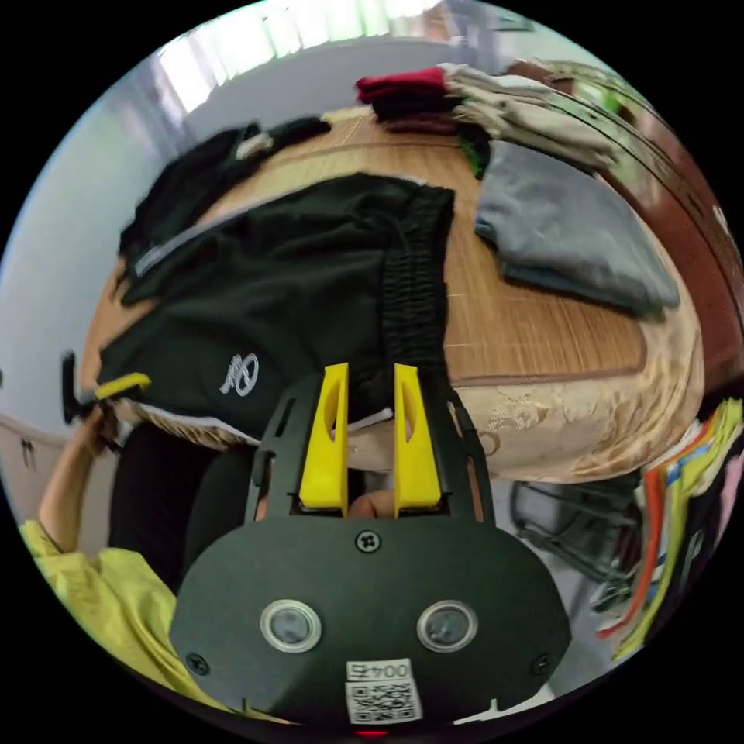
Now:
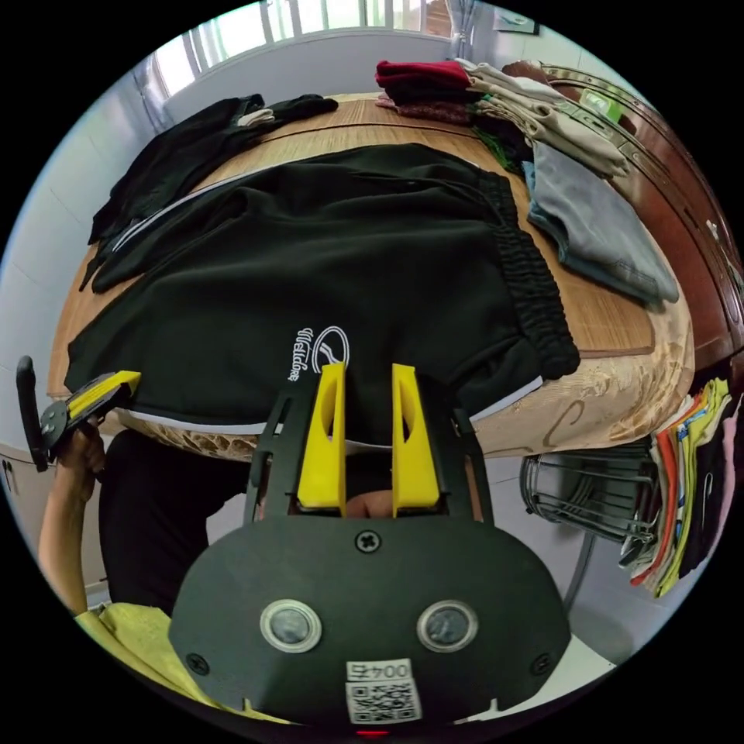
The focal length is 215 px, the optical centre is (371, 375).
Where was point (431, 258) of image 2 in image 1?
[320, 297]
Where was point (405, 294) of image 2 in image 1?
[296, 330]
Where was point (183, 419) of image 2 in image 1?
[172, 410]
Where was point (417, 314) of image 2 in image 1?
[301, 346]
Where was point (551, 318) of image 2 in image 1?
[423, 344]
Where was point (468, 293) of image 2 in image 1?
[343, 326]
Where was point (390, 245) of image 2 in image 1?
[293, 289]
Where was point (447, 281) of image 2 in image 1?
[329, 317]
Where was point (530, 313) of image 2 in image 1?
[399, 340]
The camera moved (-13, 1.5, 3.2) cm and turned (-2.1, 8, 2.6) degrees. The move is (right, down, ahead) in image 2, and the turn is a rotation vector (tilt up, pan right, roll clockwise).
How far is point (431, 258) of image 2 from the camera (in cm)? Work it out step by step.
Same point in image 1: (320, 297)
Lens distortion: too large to triangulate
Depth ≈ 15.8 cm
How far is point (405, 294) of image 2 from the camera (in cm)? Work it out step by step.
Same point in image 1: (296, 330)
Lens distortion: small
With the camera's turn undone = (296, 330) rotated by (2.1, -8, -2.6) degrees = (257, 323)
Shift in x = 257 - 405 = -148 px
Pixels from centre = 257 - 371 = -114 px
Depth = (focal length * move right - pixels from centre * move ahead) / shift = (215 * (-13) - (-114) * 3.2) / (-148) = (-2795 - (-364.8)) / (-148) = -2430.2 / (-148) = 16.4 cm
